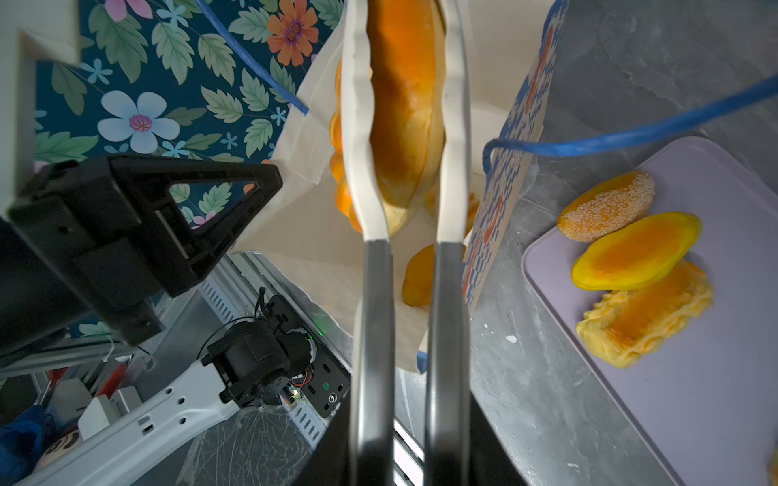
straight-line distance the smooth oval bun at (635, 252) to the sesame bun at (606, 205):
5.5 centimetres
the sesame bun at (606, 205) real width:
5.3 centimetres
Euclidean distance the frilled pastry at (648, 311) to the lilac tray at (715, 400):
12.4 centimetres
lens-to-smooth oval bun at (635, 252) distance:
29.3 centimetres
